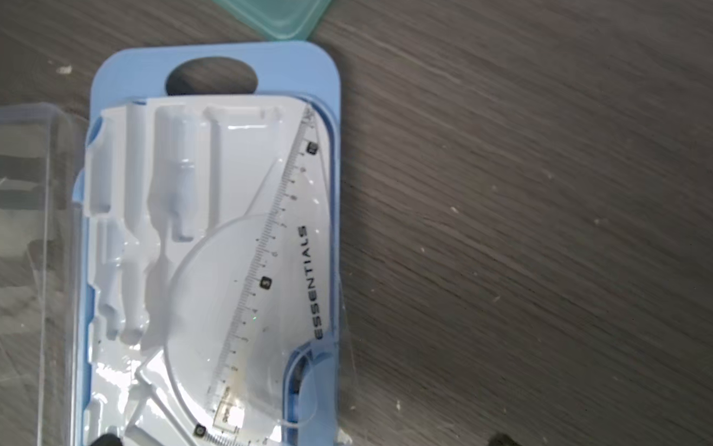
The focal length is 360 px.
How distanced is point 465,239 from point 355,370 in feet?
0.219

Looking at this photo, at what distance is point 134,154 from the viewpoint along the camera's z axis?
136mm

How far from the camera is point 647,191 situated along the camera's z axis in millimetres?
153

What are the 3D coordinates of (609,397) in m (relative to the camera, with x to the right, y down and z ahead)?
(0.095, 0.062, 0.147)

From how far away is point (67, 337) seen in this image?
15.0 centimetres

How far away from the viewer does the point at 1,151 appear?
0.517 feet

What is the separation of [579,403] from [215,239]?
151 millimetres

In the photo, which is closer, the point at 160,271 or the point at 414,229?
the point at 160,271

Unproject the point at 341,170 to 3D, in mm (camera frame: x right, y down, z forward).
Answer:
(-8, -20, 155)

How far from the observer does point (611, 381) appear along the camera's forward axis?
147mm

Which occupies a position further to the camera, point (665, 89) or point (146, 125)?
point (665, 89)

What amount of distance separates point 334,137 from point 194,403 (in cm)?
10.8

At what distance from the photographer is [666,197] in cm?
15.3

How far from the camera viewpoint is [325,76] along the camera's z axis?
0.464 feet

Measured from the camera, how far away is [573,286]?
0.151 meters

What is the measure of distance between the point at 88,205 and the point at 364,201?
0.110 m

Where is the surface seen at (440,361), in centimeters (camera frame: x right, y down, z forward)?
(3.3, 5.2, 14.8)

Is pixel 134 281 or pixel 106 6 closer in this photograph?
pixel 134 281

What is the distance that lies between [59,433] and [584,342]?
0.742 ft

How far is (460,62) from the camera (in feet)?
0.519

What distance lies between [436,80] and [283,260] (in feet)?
0.306
